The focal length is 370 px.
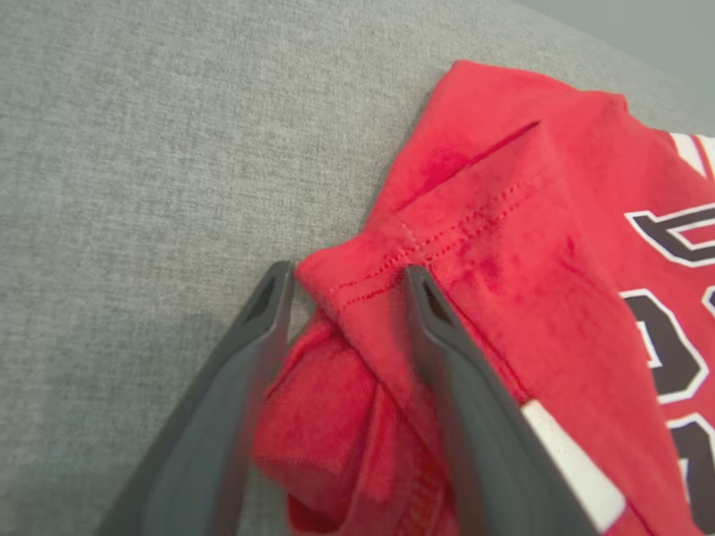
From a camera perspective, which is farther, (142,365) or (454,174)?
(454,174)

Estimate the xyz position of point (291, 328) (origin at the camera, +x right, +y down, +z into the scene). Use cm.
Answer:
(-1.8, 1.6, 9.7)

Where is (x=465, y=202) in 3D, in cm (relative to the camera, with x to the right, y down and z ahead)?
(3.3, -2.0, 11.2)

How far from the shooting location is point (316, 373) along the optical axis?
9.2 centimetres

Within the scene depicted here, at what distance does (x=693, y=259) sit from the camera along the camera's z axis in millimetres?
141

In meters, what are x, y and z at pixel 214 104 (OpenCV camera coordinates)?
(-0.043, -0.050, 0.106)

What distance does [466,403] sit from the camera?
2.77 inches

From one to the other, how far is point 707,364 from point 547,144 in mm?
94

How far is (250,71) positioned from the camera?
11.3 centimetres

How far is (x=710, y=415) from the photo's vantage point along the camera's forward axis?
121 mm

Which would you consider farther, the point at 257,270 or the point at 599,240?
the point at 599,240

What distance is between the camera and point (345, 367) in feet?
0.31

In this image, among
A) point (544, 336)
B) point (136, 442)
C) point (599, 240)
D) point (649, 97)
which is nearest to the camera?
point (136, 442)

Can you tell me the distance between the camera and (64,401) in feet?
0.25

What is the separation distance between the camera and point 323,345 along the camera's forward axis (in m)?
0.10

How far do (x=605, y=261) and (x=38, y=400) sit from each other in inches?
6.88

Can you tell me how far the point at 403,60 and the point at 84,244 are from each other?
128 millimetres

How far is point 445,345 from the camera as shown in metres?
0.08

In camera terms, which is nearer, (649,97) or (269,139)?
(269,139)

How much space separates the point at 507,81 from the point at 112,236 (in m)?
0.15

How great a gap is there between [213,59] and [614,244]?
0.16 metres

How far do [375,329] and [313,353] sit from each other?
0.68 inches

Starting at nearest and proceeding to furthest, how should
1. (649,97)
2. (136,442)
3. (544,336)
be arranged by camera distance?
(136,442) < (544,336) < (649,97)
